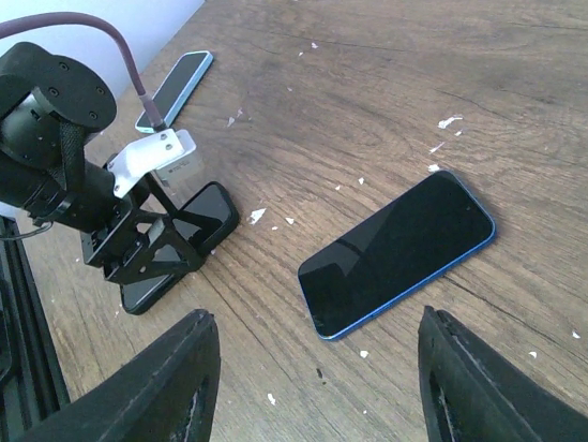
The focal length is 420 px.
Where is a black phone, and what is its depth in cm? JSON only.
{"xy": [211, 201], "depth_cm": 43.9}
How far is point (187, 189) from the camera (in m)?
0.495
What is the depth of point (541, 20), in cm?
35.9
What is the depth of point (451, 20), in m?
0.418
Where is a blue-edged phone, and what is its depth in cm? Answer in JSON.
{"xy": [423, 233], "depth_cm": 30.0}
